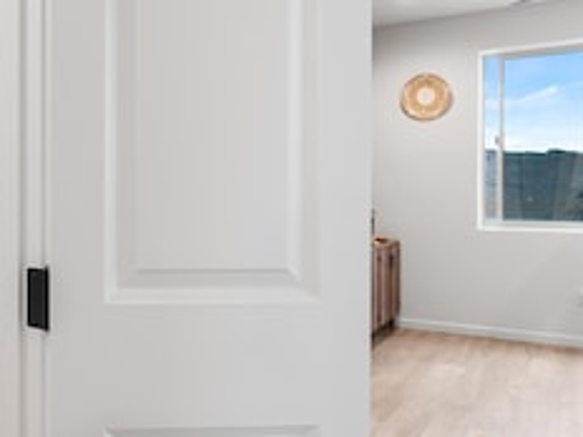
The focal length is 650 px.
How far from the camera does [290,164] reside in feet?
3.46

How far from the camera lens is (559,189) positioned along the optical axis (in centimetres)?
606

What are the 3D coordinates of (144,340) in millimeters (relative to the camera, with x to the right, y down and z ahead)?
(-235, 190, 998)

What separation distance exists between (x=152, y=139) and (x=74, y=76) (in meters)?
0.16

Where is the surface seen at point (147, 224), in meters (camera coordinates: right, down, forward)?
(-0.23, 0.01, 0.99)

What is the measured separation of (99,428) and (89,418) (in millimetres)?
22

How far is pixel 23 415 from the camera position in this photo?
1.00 metres

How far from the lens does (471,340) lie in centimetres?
592

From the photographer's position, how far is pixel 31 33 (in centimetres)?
96

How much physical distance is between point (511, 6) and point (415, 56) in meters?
0.85

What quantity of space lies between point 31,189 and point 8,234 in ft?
0.29

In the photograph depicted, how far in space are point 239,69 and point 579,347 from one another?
5.37m

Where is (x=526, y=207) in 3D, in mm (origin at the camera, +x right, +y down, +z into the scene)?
(1767, -108, 6115)

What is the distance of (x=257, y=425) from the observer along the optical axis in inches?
41.3

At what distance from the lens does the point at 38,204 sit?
0.97 metres

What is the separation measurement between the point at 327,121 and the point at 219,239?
0.81 feet

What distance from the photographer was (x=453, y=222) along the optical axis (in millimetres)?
6107

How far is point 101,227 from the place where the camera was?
97 cm
